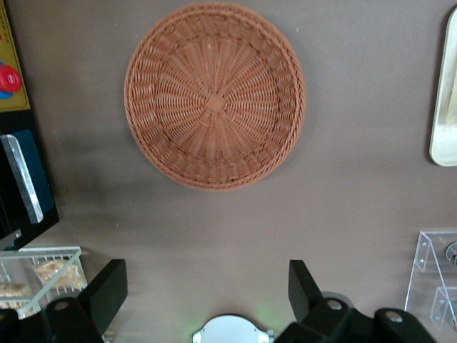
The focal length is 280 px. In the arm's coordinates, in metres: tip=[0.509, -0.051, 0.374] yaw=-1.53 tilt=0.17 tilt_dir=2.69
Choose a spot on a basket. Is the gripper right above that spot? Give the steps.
Basket: pixel (215, 93)
Going straight down, the gripper lands at: (238, 142)
Offset right in the image ≈ -0.040 m
Offset up in the image ≈ 0.087 m
Image right, in the arm's axes = (cos(yaw), sin(yaw)) = (cos(-1.53), sin(-1.53)) = (0.041, -0.999)
Image up, in the arm's axes = (-sin(yaw), cos(yaw)) = (0.999, 0.041)
Move = offset right × image right + offset up × image up = -0.040 × (0.041, -0.999) + 0.087 × (0.999, 0.041) = (0.085, 0.044) m
New position = tip + move = (0.509, -0.051) + (0.085, 0.044) = (0.594, -0.007) m
Distance to move = √(0.085² + 0.044²) = 0.096 m
Lined up (within 0.02 m)? 0.096 ≥ 0.02, so no
